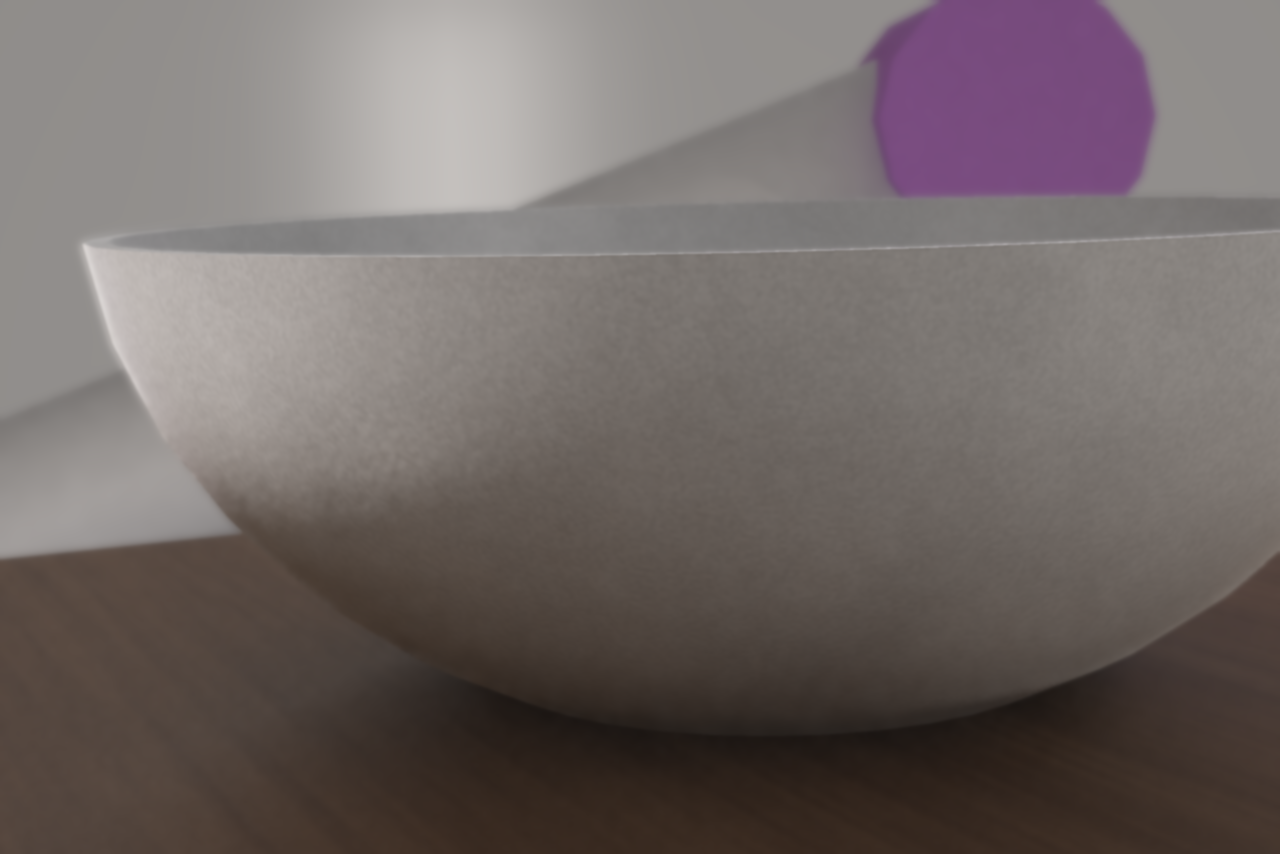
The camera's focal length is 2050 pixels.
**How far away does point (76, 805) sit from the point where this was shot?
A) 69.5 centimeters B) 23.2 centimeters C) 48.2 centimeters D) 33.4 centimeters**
B

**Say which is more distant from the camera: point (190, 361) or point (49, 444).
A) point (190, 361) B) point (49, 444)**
B

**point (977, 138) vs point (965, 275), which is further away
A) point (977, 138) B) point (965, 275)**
A

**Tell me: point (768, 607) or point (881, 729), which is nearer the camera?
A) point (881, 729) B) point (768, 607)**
B

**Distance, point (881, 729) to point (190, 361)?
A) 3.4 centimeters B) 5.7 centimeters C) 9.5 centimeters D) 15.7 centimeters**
C

